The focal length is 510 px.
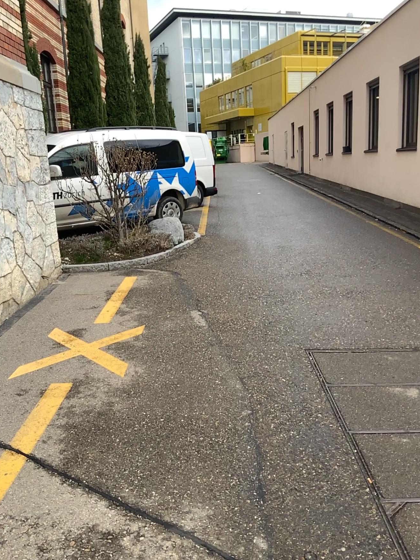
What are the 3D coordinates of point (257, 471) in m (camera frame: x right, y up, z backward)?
(0.23, -0.92, -2.47)

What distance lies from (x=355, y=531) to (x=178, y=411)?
126 centimetres

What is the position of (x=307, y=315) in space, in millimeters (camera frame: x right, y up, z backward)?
(892, -325, -4657)

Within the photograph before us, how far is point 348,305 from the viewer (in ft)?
16.0

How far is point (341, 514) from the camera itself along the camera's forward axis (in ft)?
7.10

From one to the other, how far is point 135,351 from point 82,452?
134cm

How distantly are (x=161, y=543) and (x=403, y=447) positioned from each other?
1.34 m

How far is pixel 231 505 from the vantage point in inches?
88.0

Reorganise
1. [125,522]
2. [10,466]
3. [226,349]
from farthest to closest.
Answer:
[226,349] > [10,466] > [125,522]

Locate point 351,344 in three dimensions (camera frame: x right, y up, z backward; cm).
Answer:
(110, -50, -398)

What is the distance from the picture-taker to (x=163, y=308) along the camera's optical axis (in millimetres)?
4966

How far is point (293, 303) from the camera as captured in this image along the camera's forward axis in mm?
4998

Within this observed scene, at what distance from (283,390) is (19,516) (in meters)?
1.73

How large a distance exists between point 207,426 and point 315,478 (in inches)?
27.6

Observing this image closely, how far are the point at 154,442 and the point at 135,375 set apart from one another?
2.84ft

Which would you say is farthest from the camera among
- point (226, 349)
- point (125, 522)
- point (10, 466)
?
point (226, 349)

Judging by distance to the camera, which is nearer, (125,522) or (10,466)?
(125,522)

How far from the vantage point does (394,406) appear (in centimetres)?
303

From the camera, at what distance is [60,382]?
3.40m

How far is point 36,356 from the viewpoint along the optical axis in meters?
3.88

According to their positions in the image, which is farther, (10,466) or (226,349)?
(226,349)

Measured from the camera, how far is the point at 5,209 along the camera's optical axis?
487 cm
